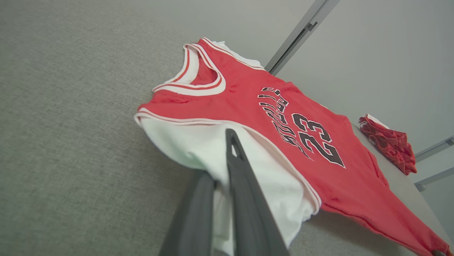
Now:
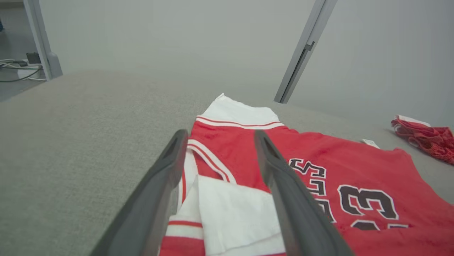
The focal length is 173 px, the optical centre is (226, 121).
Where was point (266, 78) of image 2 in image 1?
[260, 46]
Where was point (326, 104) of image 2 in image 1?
[307, 89]
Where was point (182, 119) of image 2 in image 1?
[166, 53]
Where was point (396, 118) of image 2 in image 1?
[365, 116]
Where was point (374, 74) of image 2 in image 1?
[358, 73]
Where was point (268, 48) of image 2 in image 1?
[271, 14]
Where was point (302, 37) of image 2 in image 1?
[308, 14]
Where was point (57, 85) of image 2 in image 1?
out of view
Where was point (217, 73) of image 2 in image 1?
[211, 26]
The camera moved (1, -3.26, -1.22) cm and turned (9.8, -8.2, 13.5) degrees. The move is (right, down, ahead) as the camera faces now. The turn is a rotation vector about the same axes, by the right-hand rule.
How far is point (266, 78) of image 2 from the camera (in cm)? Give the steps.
In image 1: (260, 46)
Lens distortion: small
Corrected for the turn = (260, 46) rotated by (-9.8, 8.2, -13.5) degrees = (269, 69)
Disparity in y = 69 - 78 = -9 px, too small to triangulate
Depth ≈ 73.0 cm
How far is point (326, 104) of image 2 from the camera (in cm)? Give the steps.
In image 1: (307, 89)
Lens distortion: small
Corrected for the turn = (307, 89) rotated by (-9.8, 8.2, -13.5) degrees = (330, 96)
Disparity in y = 96 - 104 = -8 px, too small to triangulate
Depth ≈ 78.0 cm
